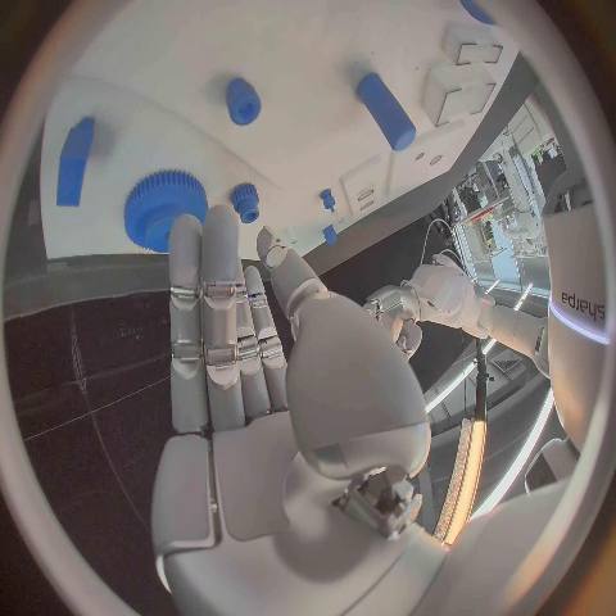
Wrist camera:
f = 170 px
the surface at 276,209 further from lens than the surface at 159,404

no

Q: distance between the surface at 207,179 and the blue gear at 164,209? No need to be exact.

0.03 meters

